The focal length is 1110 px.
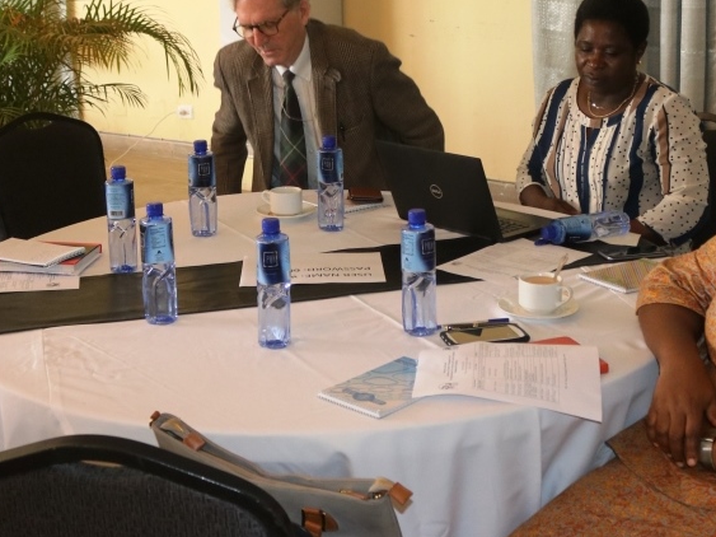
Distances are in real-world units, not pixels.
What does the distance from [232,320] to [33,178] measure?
54.6 inches

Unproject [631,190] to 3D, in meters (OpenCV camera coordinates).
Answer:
(0.75, -0.21, 3.02)

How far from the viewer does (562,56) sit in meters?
5.25

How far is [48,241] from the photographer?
105 inches

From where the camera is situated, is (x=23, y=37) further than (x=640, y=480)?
Yes

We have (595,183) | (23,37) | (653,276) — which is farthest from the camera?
(23,37)

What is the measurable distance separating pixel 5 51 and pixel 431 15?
2316mm

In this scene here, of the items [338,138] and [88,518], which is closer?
[88,518]

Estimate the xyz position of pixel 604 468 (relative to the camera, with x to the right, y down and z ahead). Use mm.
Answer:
(409, 332, 1834)

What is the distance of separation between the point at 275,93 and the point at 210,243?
3.22 feet

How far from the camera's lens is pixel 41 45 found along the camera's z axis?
4735 mm

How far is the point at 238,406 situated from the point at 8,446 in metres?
0.42

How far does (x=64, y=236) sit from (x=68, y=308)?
23.2 inches

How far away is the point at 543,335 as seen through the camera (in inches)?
77.4

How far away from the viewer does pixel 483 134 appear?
5.93 meters

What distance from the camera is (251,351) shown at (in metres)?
1.93

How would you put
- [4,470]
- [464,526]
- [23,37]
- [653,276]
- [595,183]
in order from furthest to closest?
[23,37] > [595,183] > [653,276] > [464,526] > [4,470]

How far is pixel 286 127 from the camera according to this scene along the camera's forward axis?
350 cm

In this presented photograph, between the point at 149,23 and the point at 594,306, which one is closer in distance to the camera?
the point at 594,306

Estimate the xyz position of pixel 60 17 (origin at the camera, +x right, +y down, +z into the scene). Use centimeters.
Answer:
(-142, -120, 534)

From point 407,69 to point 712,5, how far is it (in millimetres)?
1876

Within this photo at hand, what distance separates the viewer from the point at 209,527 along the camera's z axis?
1198 mm

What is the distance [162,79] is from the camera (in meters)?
7.56
